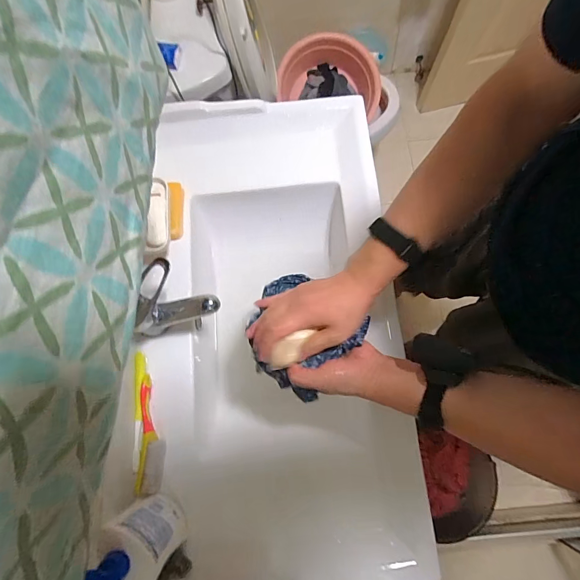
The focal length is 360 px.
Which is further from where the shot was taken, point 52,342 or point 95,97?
point 95,97

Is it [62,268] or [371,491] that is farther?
[371,491]

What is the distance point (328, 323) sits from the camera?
43.8 cm

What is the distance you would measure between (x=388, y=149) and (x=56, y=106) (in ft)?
5.497

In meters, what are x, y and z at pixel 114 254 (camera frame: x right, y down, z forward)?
(-0.109, -0.022, 0.220)

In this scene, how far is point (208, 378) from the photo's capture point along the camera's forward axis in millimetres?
706

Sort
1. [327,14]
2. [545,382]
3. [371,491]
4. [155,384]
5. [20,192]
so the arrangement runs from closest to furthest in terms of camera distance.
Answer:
[20,192], [545,382], [371,491], [155,384], [327,14]

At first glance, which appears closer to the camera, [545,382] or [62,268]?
[62,268]

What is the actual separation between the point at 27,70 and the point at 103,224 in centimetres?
7.9

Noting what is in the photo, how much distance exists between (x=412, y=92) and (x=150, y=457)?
71.84 inches

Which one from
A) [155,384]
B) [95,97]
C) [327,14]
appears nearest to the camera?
[95,97]

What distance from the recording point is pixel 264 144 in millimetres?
721

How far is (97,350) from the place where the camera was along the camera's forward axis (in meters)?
0.193

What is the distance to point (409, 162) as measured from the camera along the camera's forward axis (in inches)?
66.17

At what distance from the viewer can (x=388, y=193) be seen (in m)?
1.726

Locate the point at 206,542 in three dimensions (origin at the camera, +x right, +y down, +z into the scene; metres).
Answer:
(-0.126, 0.382, 0.538)

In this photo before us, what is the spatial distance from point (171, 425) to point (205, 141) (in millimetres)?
543

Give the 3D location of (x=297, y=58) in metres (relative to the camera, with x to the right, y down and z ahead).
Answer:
(0.024, -0.775, 1.194)

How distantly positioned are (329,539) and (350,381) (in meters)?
0.290

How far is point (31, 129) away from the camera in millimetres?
161

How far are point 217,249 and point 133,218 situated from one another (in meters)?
0.490

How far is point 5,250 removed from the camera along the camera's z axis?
0.150m

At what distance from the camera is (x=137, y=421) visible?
21.94 inches
